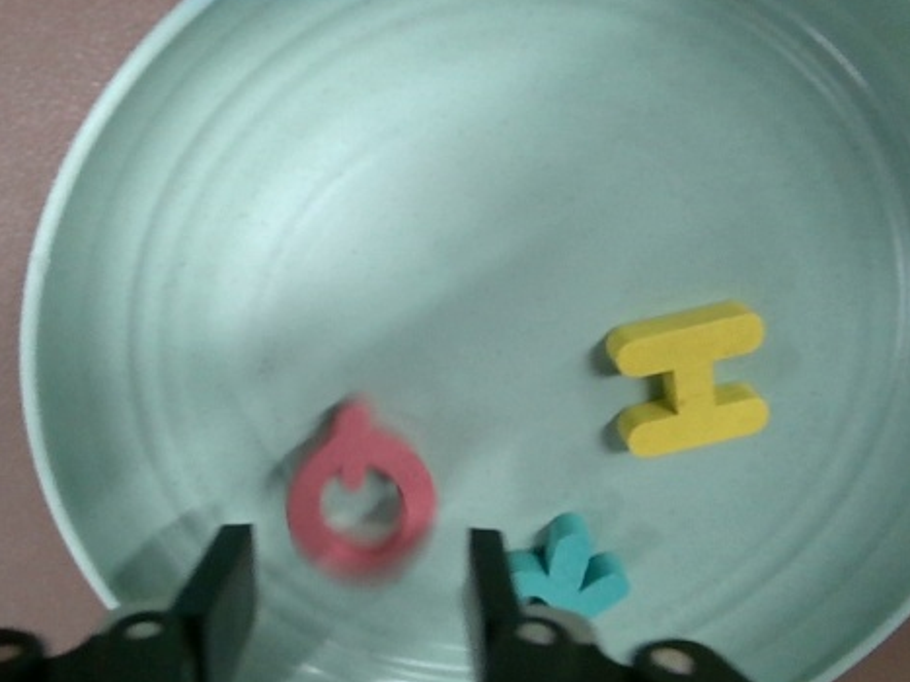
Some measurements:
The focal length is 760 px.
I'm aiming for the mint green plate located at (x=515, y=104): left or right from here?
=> right
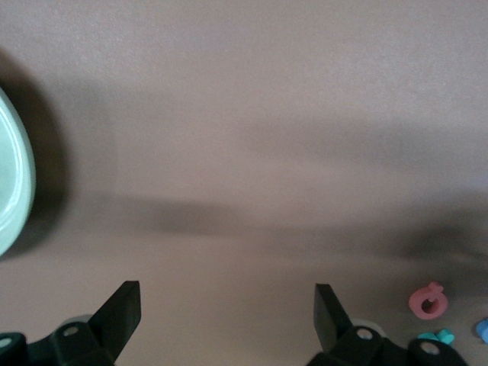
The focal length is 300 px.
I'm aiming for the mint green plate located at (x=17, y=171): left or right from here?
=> left
